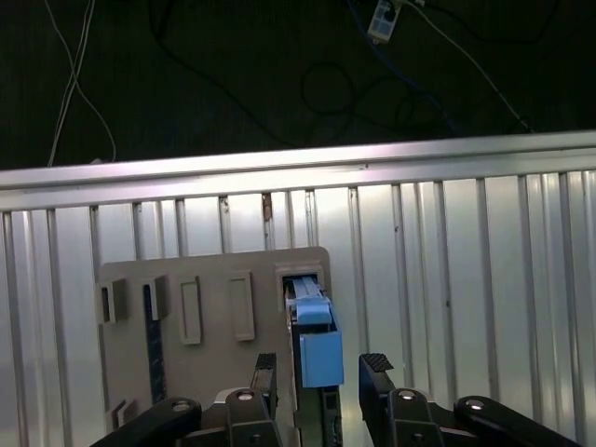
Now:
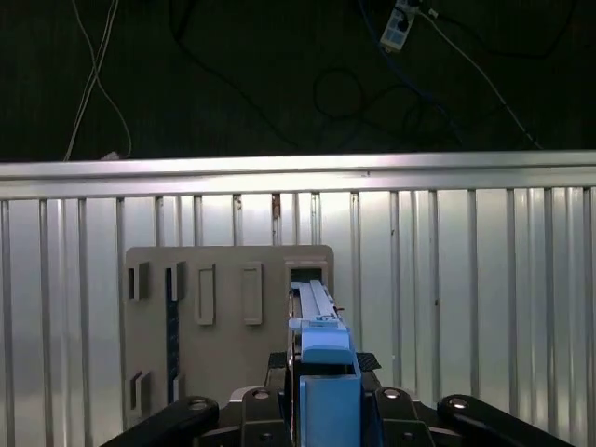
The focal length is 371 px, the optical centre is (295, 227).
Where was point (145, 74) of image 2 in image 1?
[126, 78]
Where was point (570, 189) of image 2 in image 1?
[586, 172]
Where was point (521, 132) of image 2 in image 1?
[515, 120]
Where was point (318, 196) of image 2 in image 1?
[312, 193]
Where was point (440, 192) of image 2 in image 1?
[445, 182]
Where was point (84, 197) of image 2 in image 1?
[53, 208]
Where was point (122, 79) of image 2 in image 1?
[102, 84]
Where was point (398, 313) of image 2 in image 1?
[406, 317]
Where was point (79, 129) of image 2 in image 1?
[60, 138]
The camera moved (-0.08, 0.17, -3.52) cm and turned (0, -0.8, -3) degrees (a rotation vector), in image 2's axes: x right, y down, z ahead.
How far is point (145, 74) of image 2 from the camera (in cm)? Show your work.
In image 1: (126, 78)
Lens distortion: small
Without the rotation = (126, 78) rotated by (0, 0.8, 3) degrees = (140, 70)
Shift in x = 140 - 145 = -5 px, too small to triangulate
Estimated depth ≈ 121.8 cm
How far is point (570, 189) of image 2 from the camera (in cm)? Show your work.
In image 1: (586, 172)
Lens distortion: small
Without the rotation = (586, 172) rotated by (0, 0.8, 3) degrees = (597, 187)
Shift in x = 597 - 570 = 27 px
Pixels from centre = 597 - 295 = 302 px
Depth = (focal length * move right - pixels from centre * move ahead) / shift = (371 * (-0.08) - 302 * (-3.52)) / 27 = (-29.68 - (-1063.04)) / 27 = 1033.36 / 27 = 38.3 cm
